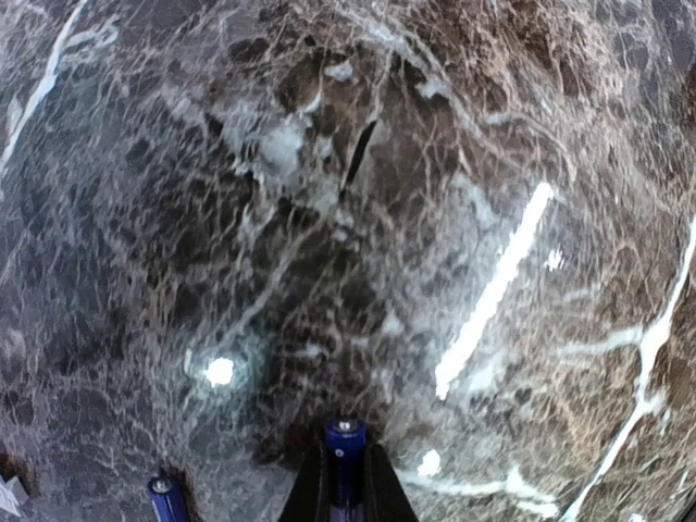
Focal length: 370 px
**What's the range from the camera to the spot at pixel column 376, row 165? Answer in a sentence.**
It's roughly 8.8cm from the lens.

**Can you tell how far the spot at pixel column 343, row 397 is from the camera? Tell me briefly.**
Roughly 9.4cm.

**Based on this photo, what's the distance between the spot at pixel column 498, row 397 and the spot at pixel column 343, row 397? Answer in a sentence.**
I'd say 4.4cm.

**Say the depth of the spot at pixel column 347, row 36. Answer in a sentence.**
The depth is 8.4cm.

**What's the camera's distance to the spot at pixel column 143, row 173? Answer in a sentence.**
Its depth is about 8.7cm.

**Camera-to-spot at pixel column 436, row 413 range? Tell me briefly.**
9.4cm from the camera.

